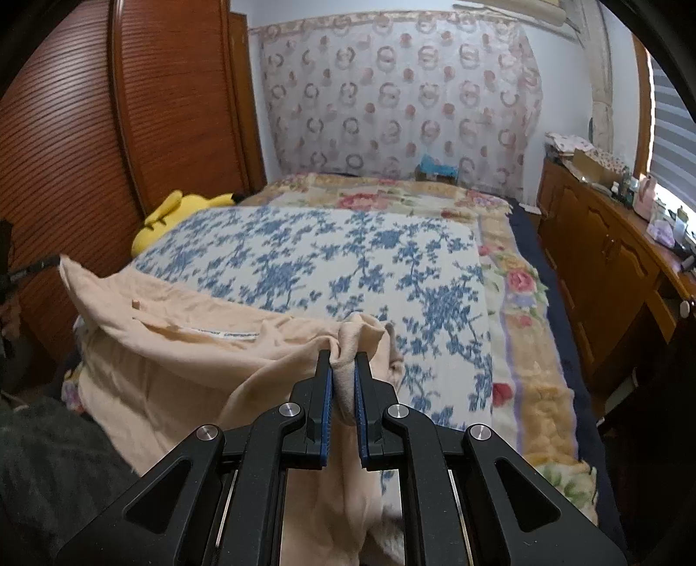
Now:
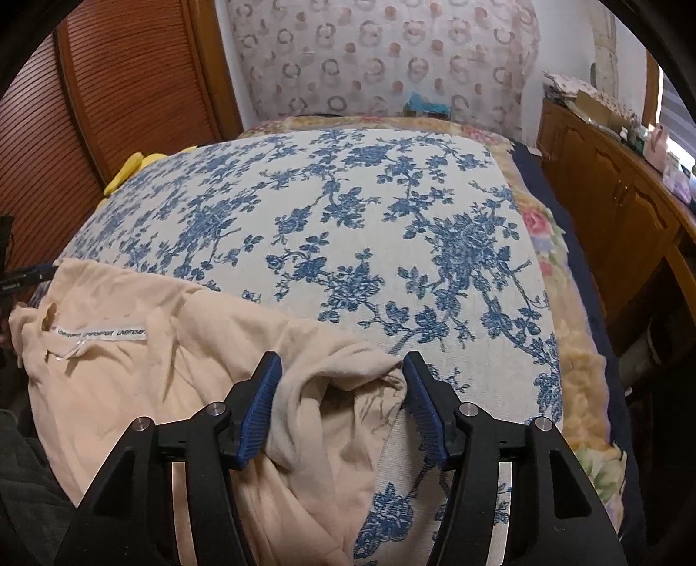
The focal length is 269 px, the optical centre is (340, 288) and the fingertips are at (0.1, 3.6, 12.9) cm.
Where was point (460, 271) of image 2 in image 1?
[437, 320]
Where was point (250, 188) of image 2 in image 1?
[306, 256]
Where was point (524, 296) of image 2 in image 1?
[474, 334]
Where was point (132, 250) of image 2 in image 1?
[213, 287]
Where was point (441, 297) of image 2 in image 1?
[425, 333]
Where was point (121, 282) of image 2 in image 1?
[220, 305]
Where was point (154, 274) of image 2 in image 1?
[248, 308]
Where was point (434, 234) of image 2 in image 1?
[425, 299]
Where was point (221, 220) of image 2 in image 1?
[289, 278]
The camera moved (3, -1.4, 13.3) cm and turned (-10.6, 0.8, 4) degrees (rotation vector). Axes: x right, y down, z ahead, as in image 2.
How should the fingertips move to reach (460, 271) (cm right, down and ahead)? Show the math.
Match in image 1: (437, 320)
Lens distortion: small
Corrected for the turn = (437, 320) rotated by (10.6, -0.8, -4) degrees = (433, 263)
Disparity in x = 433 - 460 = -27 px
Pixels from centre = 433 - 340 = 93 px
Depth = (focal length * move right - pixels from centre * move ahead) / disparity = (269 * 3 - 93 * 13.3) / (-27) = (807 - 1236.9) / (-27) = -429.9 / (-27) = 15.9 cm
Right of the camera ~ 7.7 cm
Down from the camera ~ -1.1 cm
Offset = (right, down, depth) - fingertips = (7.7, -1.1, 15.9) - (0.1, 3.6, 12.9) = (7.6, -4.7, 3.0) cm
Is that point where the fingertips would close? no
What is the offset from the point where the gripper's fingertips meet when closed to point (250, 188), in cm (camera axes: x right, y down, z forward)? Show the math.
Match in image 1: (306, 256)
Lens distortion: too large to triangulate
Depth by eye ~ 25.3 cm
Right of the camera ~ -9.4 cm
Down from the camera ~ -10.3 cm
Offset = (right, down, depth) - fingertips = (-9.4, -10.3, 25.3) - (0.1, 3.6, 12.9) = (-9.5, -13.9, 12.4) cm
Is that point where the fingertips would close? no
